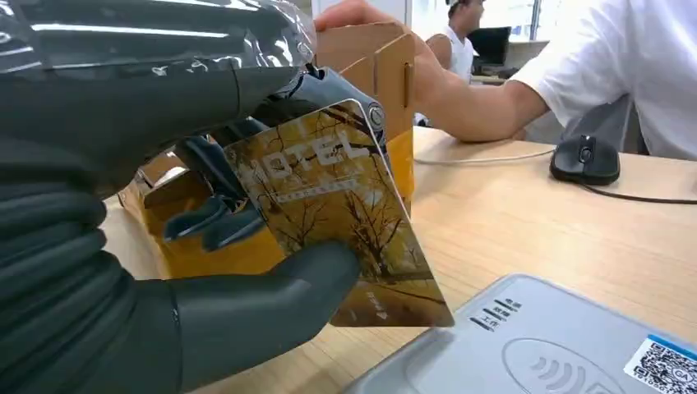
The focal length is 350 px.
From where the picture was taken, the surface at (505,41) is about 2.369 metres away.
